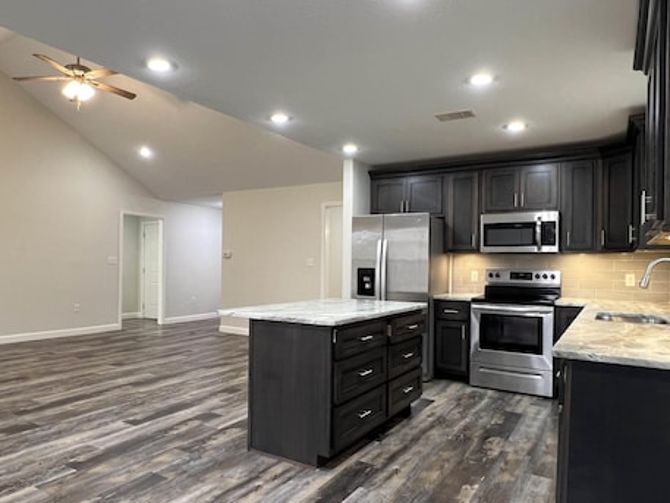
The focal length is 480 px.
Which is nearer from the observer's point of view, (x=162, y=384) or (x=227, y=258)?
(x=162, y=384)

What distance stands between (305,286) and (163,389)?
11.0 ft

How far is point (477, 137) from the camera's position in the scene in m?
4.42

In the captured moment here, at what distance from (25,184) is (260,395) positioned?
19.5ft

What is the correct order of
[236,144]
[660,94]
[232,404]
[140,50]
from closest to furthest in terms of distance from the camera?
[660,94]
[140,50]
[232,404]
[236,144]

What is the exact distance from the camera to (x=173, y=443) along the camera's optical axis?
3085 millimetres

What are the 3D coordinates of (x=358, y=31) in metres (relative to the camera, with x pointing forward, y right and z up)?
(2.44, 0.11, 1.10)

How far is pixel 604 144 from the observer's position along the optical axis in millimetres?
4569

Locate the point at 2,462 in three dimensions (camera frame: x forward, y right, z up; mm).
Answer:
(2720, -1981, -1257)

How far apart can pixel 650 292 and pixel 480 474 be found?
2994 mm

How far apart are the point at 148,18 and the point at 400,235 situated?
10.7 ft

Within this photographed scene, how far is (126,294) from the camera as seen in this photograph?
10.0m

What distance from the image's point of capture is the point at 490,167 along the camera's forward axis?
5.09m

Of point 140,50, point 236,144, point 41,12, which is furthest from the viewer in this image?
point 236,144

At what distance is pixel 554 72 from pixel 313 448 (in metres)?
2.66

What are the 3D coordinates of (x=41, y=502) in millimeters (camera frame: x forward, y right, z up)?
(2284, -1464, -1251)

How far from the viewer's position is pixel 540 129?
4.17 meters

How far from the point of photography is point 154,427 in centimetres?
338

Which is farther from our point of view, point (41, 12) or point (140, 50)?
point (140, 50)

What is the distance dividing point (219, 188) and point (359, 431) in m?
6.06

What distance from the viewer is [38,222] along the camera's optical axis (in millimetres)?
7046

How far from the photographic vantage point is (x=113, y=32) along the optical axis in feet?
7.97

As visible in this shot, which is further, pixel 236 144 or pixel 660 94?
pixel 236 144
